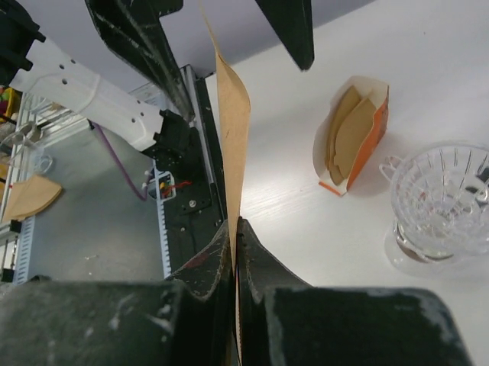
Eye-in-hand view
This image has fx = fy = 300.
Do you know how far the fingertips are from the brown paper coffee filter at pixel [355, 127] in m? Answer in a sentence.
The brown paper coffee filter at pixel [355, 127] is 0.37 m away.
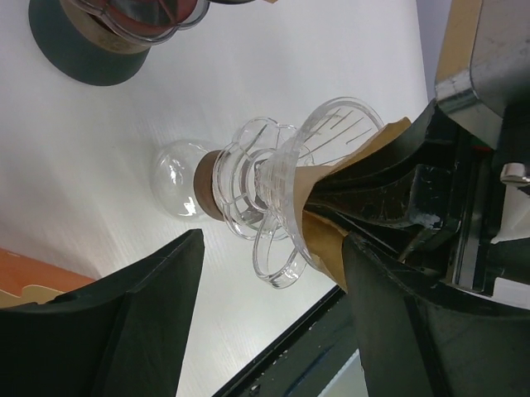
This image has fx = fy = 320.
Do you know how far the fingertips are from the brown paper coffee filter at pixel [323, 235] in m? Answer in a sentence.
The brown paper coffee filter at pixel [323, 235] is 0.04 m away.
